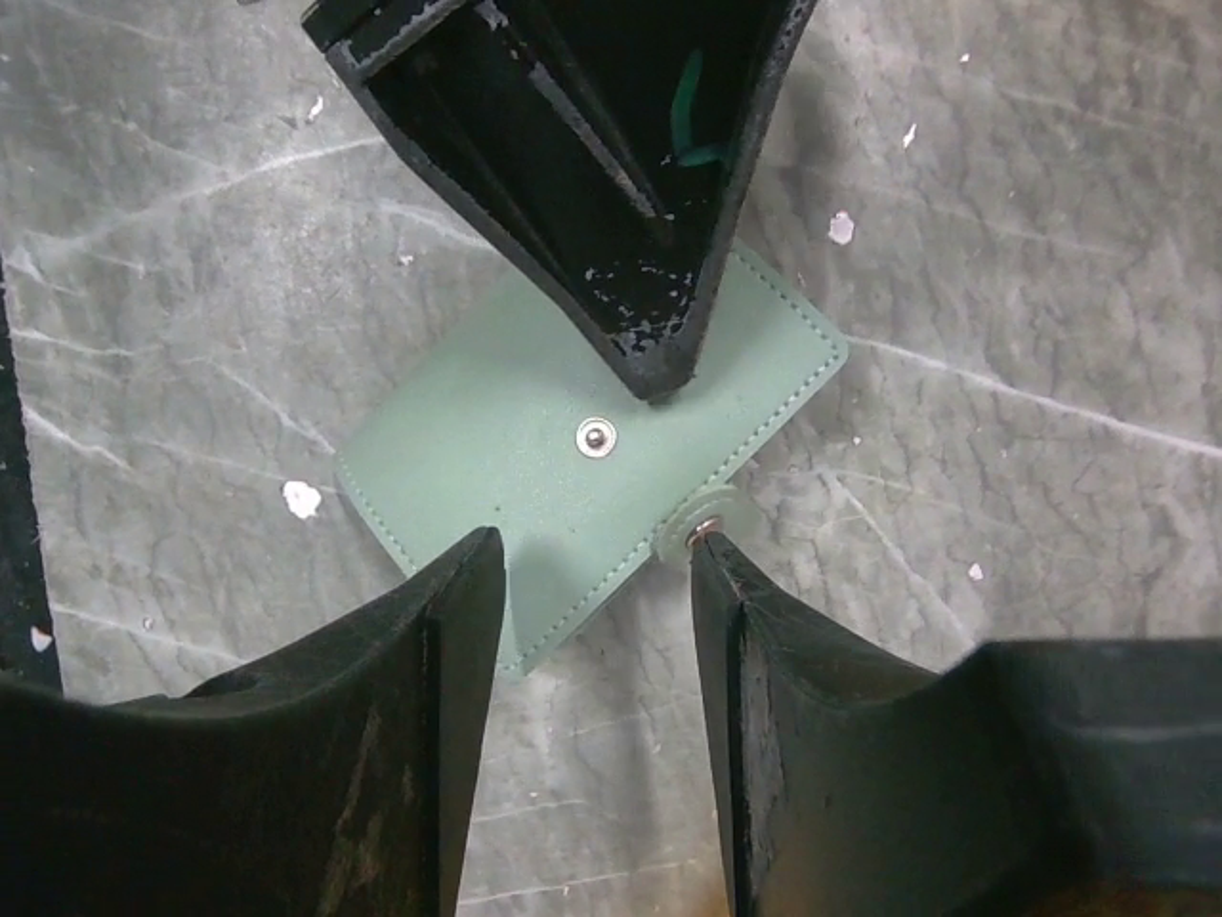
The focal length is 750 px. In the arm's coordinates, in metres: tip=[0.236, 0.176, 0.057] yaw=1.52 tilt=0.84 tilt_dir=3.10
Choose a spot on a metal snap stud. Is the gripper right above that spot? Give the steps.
Metal snap stud: pixel (596, 434)
Spot straight below the gripper: (611, 528)
Error right in the picture ≈ -0.004 m
Error up in the picture ≈ 0.020 m
Picture right, in the arm's axes = (cos(yaw), sin(yaw)) = (cos(1.52), sin(1.52)) = (0.051, 0.999)
Picture up, in the arm's axes = (-sin(yaw), cos(yaw)) = (-0.999, 0.051)
Move = error right × picture right + error up × picture up = -0.004 × (0.051, 0.999) + 0.020 × (-0.999, 0.051) = (-0.020, -0.003) m
New position = tip + move = (0.236, 0.176) + (-0.020, -0.003) = (0.216, 0.173) m
Length of the move = √((-0.020)² + (-0.003)²) = 0.02022 m
Lined up (within 0.02 m)? 0.02022 ≥ 0.02, so no
